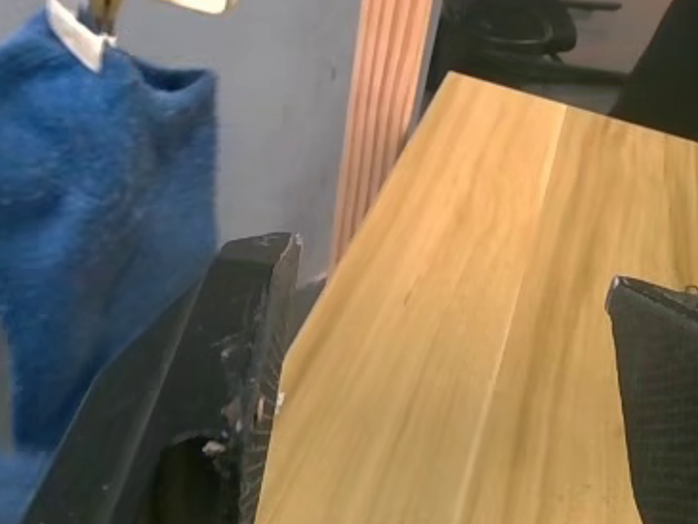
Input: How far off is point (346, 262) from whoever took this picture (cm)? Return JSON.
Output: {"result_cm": 46.4}
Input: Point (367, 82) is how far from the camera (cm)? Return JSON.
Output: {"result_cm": 63.9}
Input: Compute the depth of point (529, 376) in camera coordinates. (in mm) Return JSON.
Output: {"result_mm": 390}
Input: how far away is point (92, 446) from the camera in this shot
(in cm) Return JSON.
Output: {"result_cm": 6.3}
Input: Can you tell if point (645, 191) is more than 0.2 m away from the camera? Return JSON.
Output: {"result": true}
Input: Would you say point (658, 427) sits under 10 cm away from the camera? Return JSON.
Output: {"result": true}
